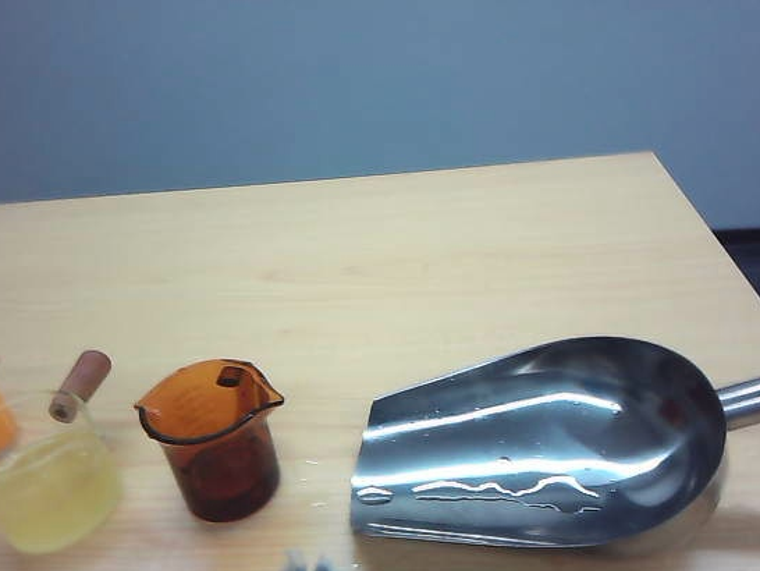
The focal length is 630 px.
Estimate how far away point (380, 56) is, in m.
1.070
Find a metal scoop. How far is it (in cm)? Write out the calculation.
Position in the image: (543, 444)
Edge pixels: (363, 431), (725, 450)
Size in pixels = √((725 - 363)² + (450 - 431)²) = 362 px
True size ≈ 16.1 cm
Depth = focal length · true size / size in pixels = 630 · 16.1 / 362 = 28.0 cm
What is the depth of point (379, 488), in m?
0.310
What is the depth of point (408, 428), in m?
0.326
